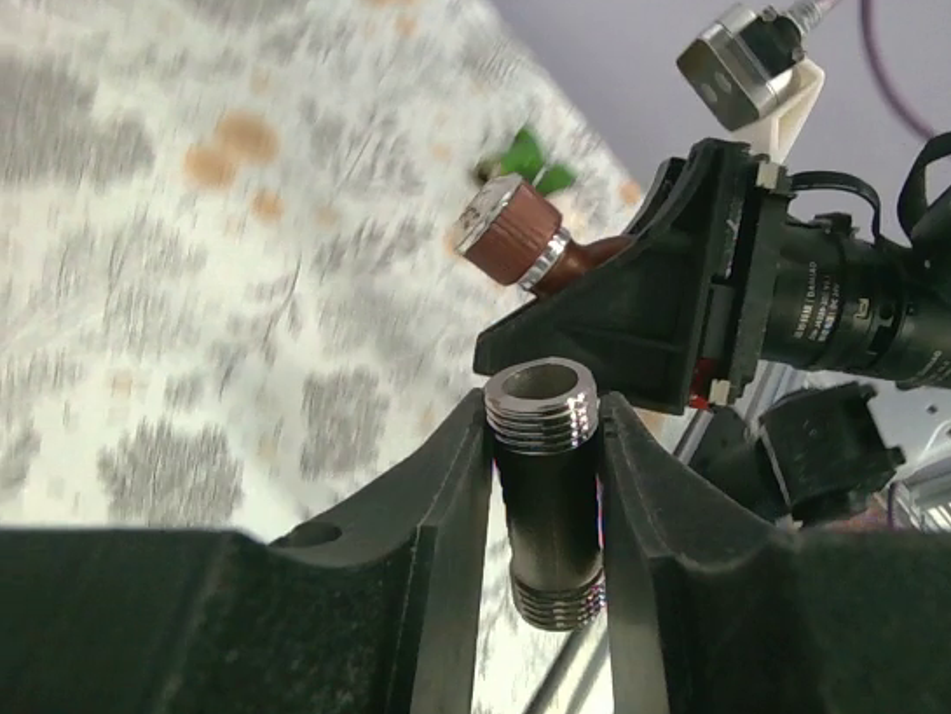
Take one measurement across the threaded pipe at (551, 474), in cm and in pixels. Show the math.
Actual size ≈ 5.2 cm
Edge pixels: (535, 361), (574, 629)
Size in pixels = √((574 − 535)² + (629 − 361)²) = 271 px
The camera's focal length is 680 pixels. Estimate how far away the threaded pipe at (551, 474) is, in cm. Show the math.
Distance = focal length × actual size ÷ size in pixels = 680 × 5.2 ÷ 271 = 13.0 cm
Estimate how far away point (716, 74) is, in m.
0.26
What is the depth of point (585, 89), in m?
0.76
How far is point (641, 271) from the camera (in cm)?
25.0
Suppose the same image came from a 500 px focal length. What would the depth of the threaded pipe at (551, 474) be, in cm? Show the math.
Distance = focal length × actual size ÷ size in pixels = 500 × 5.2 ÷ 271 = 9.6 cm
